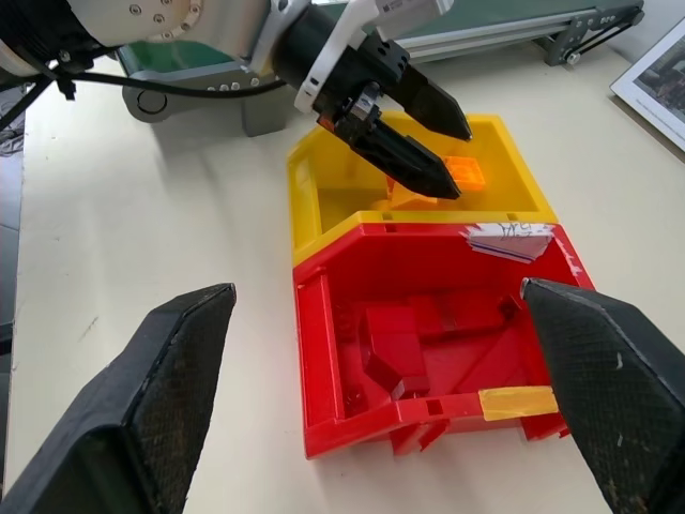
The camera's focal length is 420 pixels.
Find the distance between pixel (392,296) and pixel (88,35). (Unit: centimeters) about 24.1 cm
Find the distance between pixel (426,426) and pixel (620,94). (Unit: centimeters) about 56.9 cm
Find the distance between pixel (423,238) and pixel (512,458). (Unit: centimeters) about 15.2 cm
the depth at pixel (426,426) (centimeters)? about 20.9 cm
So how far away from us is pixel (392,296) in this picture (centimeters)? about 30.0 cm
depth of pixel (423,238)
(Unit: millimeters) about 254 mm
